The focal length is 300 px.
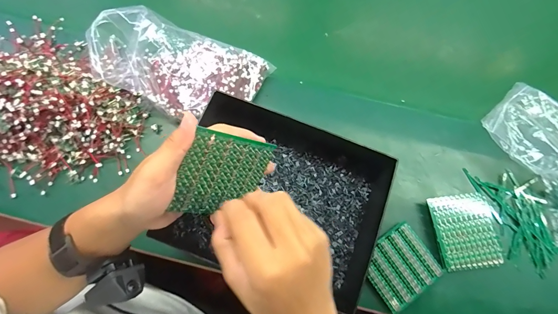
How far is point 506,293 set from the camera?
39.8cm

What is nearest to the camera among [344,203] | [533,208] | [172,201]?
[172,201]

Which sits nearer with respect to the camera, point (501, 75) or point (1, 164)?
point (1, 164)

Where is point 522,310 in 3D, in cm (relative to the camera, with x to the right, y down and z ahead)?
(32.1, 20.2, 39.2)

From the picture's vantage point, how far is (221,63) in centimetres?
42.6

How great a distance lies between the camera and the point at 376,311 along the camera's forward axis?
0.383 meters

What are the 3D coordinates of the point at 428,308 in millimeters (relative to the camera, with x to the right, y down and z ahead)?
(193, 196, 384)

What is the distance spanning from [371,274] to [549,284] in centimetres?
24.5

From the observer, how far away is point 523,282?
0.402 m

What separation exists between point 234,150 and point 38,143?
1.109 ft

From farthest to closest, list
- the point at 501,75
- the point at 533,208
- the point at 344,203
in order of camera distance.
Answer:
1. the point at 501,75
2. the point at 533,208
3. the point at 344,203

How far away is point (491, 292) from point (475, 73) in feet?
1.484

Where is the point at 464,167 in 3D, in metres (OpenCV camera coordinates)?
(0.277, 0.016, 0.444)

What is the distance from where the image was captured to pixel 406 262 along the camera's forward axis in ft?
1.283

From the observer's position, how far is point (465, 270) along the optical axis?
0.392m

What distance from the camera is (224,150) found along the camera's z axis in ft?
0.865

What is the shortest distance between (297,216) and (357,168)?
0.637 feet

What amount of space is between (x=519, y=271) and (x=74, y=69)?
665 millimetres

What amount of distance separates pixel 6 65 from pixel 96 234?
0.952 ft

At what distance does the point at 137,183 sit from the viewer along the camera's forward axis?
0.764 ft

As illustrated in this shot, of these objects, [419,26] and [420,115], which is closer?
[420,115]

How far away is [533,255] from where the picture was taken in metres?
0.410

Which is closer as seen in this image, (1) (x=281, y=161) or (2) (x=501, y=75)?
(1) (x=281, y=161)
